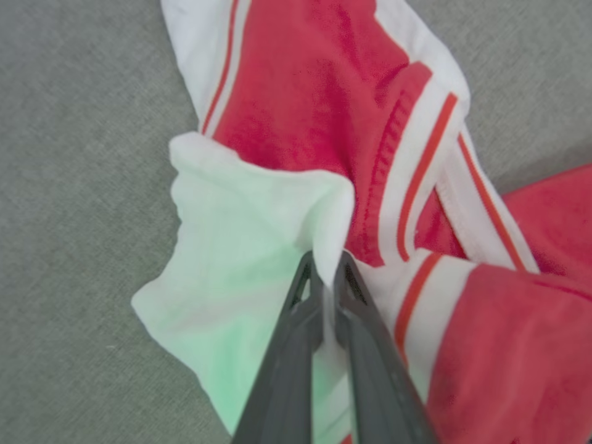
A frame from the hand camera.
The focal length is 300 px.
Estimate how far from the lens point <484, 16> is. Answer in inches. Round it. Tell me briefly.
Answer: The depth is 5 in.
How far is point <227, 190> from where the picture was taken in inches? Round it. Tell me briefly.
Answer: Its depth is about 4 in.
Please report the distance between the lens and point <108, 282>. Answer in inches. Round it. Tell me briefly.
Answer: 5 in, roughly.
Depth reading at point <45, 184> in inches? Round it. Tell me briefly.
Answer: Its depth is about 5 in.
What's the as-the-crow-flies distance from point <484, 16> to point <182, 48> in inches? Round it. Tell me briefly.
Answer: That's roughly 5 in.
How far do you reckon point <162, 153> is from point <45, 184> in inches? Round it. Tell me briefly.
Answer: About 2 in apart.
What's the z-distance of point <182, 48> from the camera in inches? Round it. Tell me briefly.
Answer: It's 5 in away.
Can you tell how far point <30, 226> is from the camera in inches? Round it. Tell me briefly.
Answer: 5 in from the camera.
